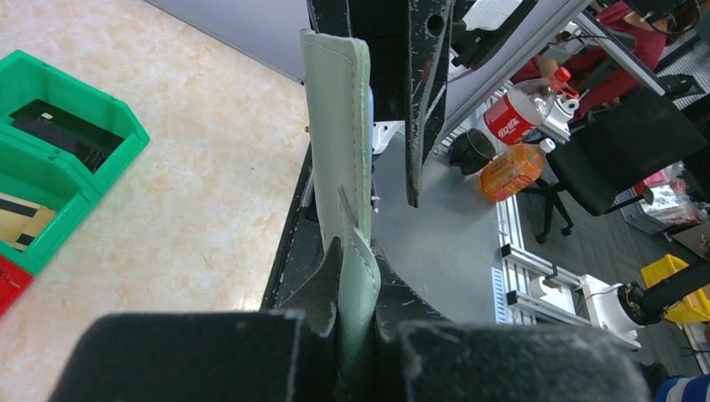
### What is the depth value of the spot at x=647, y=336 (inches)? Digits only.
105.1

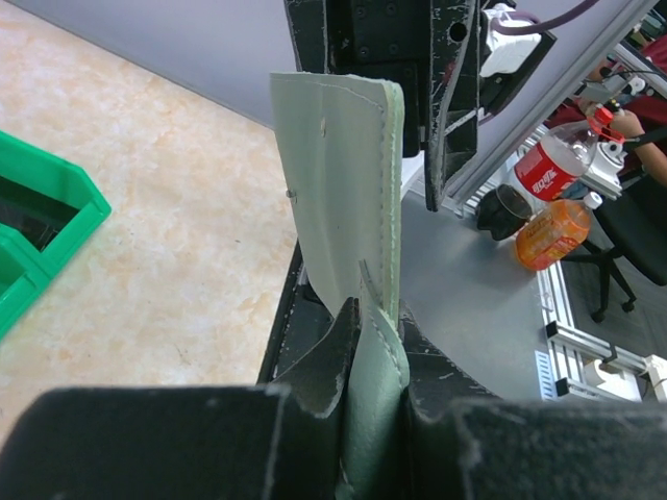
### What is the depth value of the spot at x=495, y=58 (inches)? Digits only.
16.8

